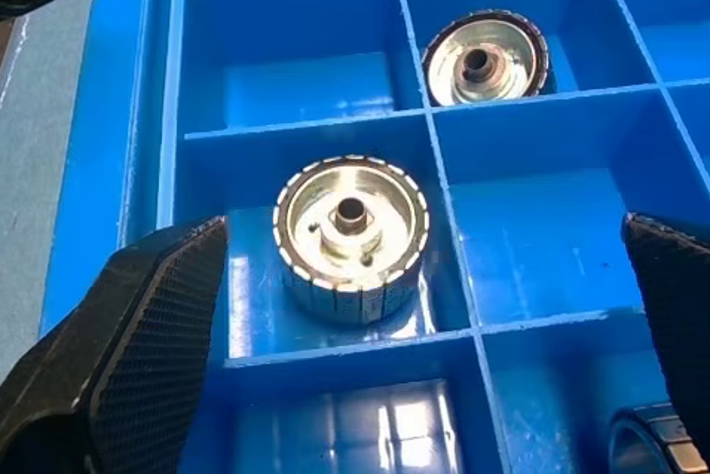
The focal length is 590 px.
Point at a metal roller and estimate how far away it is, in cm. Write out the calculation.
Location: (352, 216)
Opposite edges: (351, 156), (351, 323)
Size in the image = 323 - 156 = 167 px
Physical size ≈ 4.0 cm
Distance from the camera = focal length * physical size / size in the image = 590 * 4.0 / 167 = 14.1 cm
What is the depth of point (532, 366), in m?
0.138
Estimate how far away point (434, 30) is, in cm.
18.0
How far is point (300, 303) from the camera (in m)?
0.145
